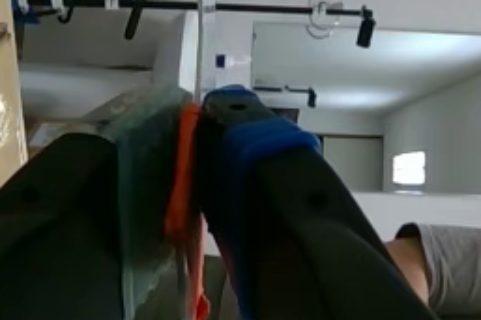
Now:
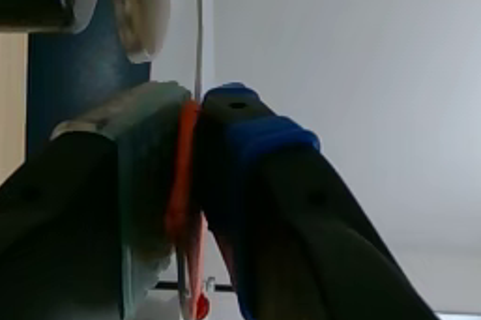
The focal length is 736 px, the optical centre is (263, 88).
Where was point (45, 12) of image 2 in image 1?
moved
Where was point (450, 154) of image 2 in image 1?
out of view
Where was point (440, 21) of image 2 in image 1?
out of view
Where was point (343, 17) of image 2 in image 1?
out of view
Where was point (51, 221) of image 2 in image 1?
on the gripper
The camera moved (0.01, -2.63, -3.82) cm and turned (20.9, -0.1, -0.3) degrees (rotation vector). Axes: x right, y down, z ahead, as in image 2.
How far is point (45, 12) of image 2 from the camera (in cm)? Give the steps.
Same point in image 1: it moved, so can't triangulate
Estimated depth ≈ 13.8 cm
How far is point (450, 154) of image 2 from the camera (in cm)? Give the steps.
Same point in image 1: out of view, so can't triangulate
Estimated depth ≈ 193.8 cm
